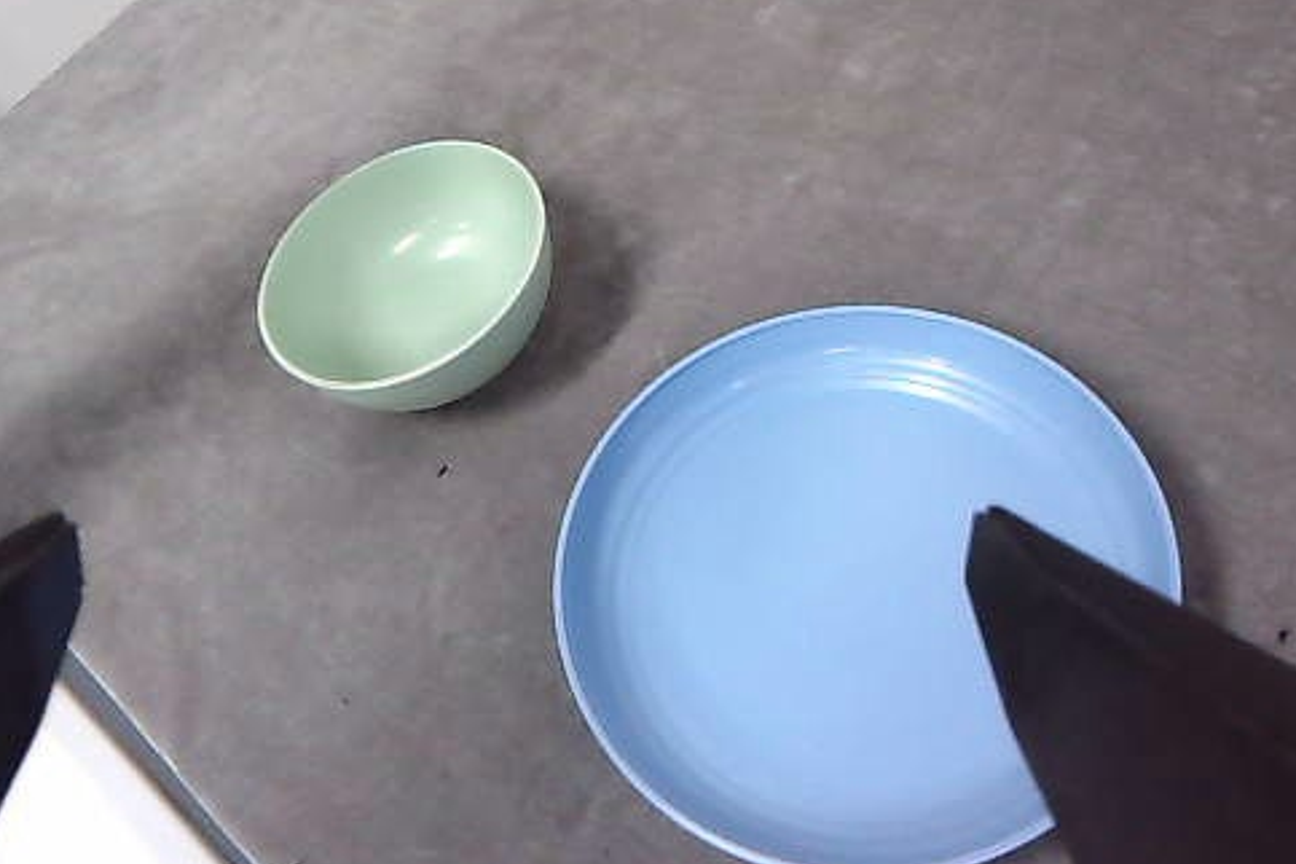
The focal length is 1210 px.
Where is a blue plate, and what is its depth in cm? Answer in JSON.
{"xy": [774, 653], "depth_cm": 40.7}
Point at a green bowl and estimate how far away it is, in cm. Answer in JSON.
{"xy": [403, 288], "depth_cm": 58.3}
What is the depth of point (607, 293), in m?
0.53
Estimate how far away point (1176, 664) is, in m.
0.09
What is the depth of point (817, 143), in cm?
54.8
